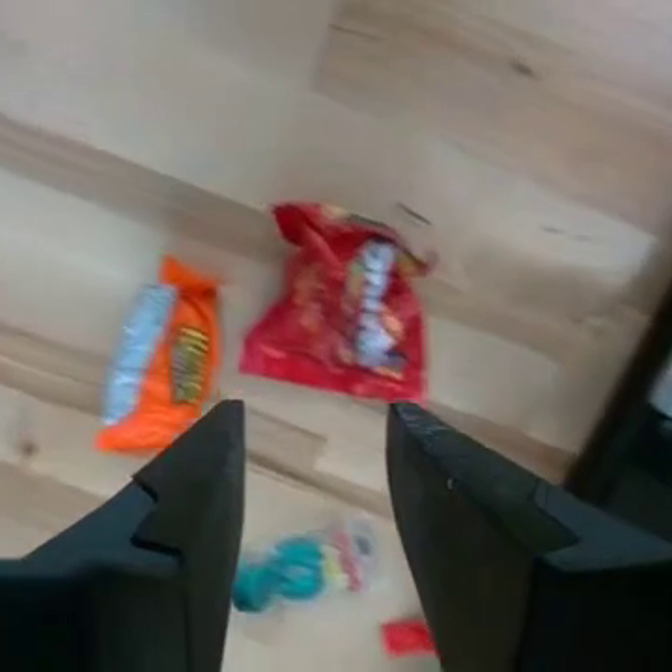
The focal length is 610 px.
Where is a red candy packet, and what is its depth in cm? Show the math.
Pixel: (336, 338)
Opposite edges: (330, 388), (366, 218)
Apparent span = √((366 − 330)² + (388 − 218)²) = 174 px
True span ≈ 6.3 cm
Depth = focal length × true span / apparent span = 610 × 6.3 / 174 = 22.1 cm
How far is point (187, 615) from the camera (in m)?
0.06
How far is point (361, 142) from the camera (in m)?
0.21
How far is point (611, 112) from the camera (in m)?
0.21
